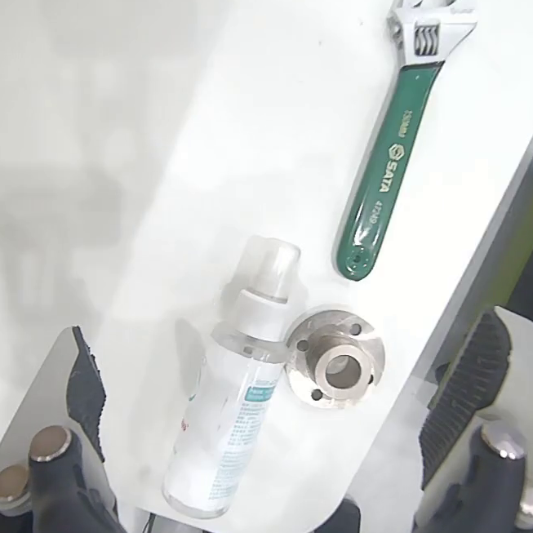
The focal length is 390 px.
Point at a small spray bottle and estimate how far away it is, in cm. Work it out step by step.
Location: (243, 363)
Edge pixels: (191, 516), (282, 242)
Apparent span = sqrt((282 - 191)^2 + (516 - 242)^2) = 289 px
Real span ≈ 14.3 cm
Depth = focal length * real span / apparent span = 390 * 14.3 / 289 = 19.3 cm
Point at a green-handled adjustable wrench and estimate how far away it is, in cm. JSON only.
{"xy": [424, 33], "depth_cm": 18.1}
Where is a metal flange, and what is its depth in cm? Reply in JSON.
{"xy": [337, 357], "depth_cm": 19.8}
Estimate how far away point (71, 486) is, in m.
0.074
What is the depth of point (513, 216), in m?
0.857
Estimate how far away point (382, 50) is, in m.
0.190
